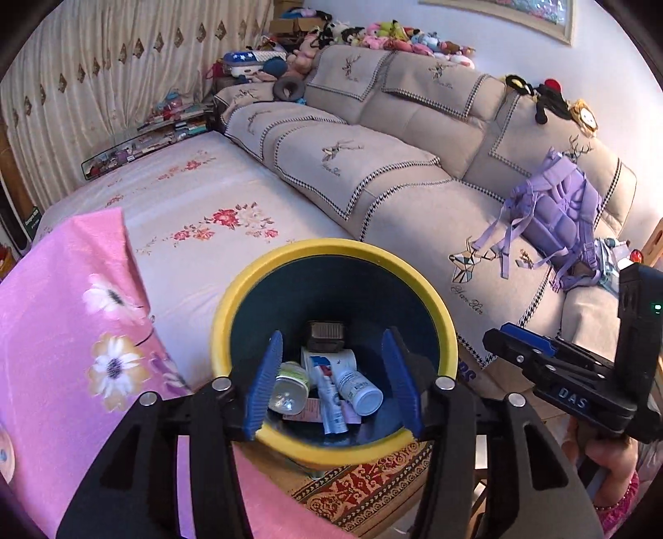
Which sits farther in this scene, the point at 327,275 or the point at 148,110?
the point at 148,110

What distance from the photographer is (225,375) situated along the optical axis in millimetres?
183

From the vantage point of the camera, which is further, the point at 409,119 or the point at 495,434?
the point at 409,119

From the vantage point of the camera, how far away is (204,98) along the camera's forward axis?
72.76 inches

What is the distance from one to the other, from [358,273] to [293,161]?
0.933 meters

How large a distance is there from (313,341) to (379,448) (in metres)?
0.222

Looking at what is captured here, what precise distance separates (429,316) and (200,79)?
8.950 ft

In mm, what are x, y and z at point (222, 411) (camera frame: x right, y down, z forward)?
(-32, 42, 64)

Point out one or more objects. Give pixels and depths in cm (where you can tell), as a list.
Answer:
- blue-and-white tube (330,392): 35.7 cm
- pink floral tablecloth (62,332)
- white floral mattress (199,207): 109.1 cm
- white bottle (356,384): 33.8 cm
- beige sofa (414,166): 94.0 cm
- dark box (326,334): 36.9 cm

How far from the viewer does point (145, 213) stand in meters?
1.044

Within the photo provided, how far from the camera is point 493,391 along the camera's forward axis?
2.268 ft

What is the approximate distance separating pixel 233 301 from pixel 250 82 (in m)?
2.012

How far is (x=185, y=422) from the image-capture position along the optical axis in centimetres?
6.1

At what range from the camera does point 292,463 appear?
2.046 feet

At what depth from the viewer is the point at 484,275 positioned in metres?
0.602

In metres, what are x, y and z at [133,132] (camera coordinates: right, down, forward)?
(-1.787, -1.289, 1.537)

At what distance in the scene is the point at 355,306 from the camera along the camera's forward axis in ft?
1.162

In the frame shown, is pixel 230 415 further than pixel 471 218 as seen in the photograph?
No
